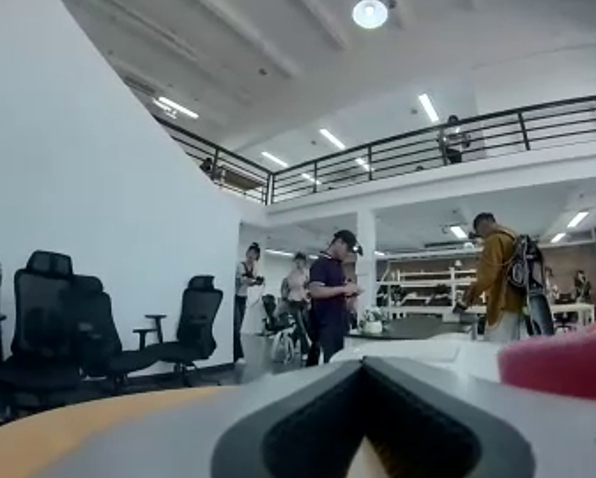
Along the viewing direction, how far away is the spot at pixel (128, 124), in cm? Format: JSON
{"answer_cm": 256.5}

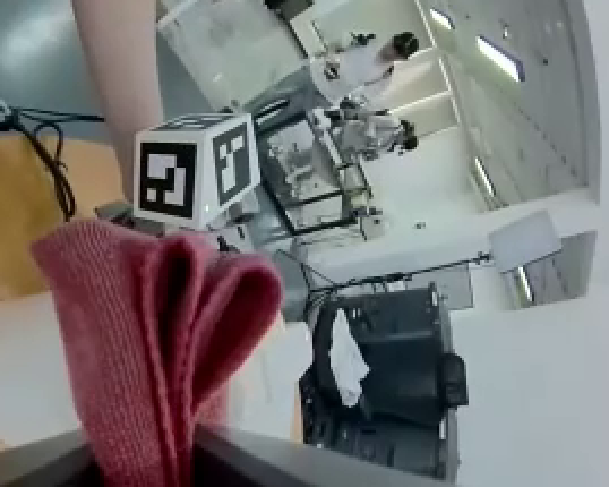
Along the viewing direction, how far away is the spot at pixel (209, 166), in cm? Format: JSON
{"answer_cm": 21.0}

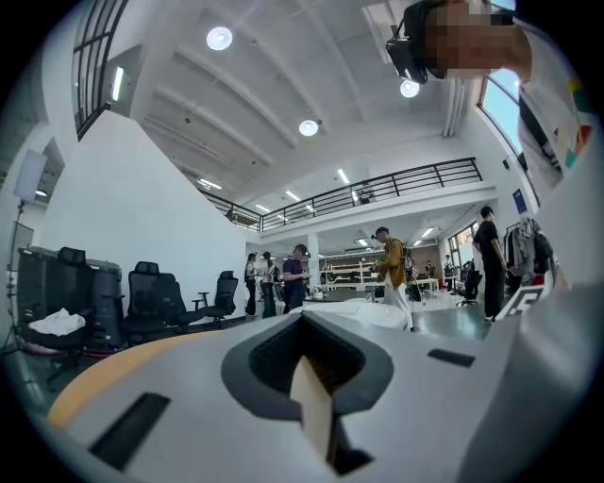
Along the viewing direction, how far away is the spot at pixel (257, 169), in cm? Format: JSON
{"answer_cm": 671.3}

